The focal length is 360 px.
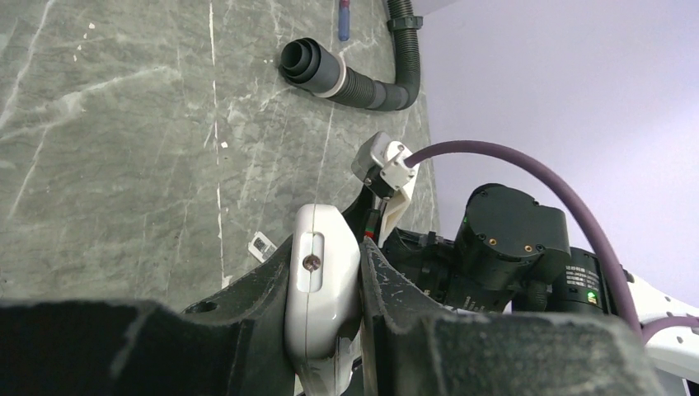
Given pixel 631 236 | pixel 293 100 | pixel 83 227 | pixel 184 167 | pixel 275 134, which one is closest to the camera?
pixel 83 227

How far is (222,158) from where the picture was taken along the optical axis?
1.083ft

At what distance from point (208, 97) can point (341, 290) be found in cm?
28.1

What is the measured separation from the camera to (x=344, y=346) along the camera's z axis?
107mm

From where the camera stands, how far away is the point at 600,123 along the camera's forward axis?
69.4 centimetres

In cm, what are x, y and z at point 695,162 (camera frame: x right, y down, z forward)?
(60.9, -6.7, 61.9)

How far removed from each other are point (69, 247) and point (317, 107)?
0.320 m

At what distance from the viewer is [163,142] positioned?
0.928 feet

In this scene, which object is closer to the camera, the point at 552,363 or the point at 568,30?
the point at 552,363

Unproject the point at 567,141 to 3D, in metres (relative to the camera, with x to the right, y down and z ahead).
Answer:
(0.448, -0.120, 0.722)

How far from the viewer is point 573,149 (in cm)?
71.5

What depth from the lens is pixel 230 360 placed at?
5.2cm

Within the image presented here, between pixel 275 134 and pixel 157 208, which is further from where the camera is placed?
pixel 275 134

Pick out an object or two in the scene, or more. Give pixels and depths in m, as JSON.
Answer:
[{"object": "remote control", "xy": [321, 285], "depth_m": 0.105}]

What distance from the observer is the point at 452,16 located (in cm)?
86.5

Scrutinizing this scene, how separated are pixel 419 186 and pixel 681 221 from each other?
1.516ft

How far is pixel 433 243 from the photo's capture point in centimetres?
30.1

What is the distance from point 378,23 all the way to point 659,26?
1.709ft
